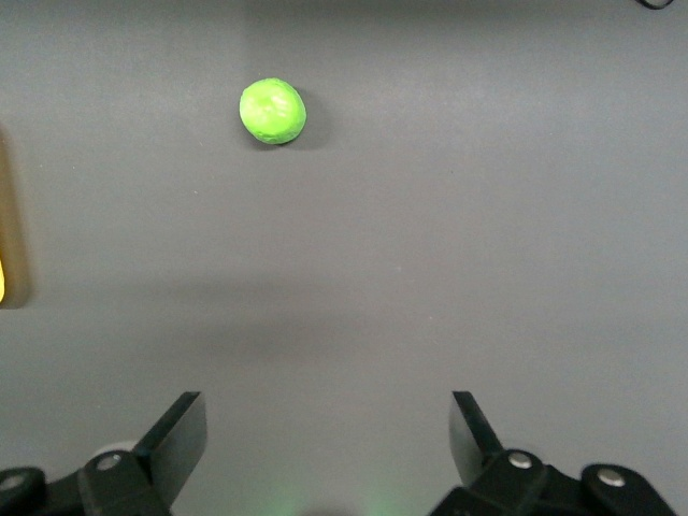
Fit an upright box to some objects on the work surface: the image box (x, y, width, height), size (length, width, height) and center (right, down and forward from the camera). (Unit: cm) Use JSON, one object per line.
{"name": "green ball", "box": [240, 78, 66, 66], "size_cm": [7.1, 6.7, 6.5], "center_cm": [-8.0, -17.1, 49.4]}

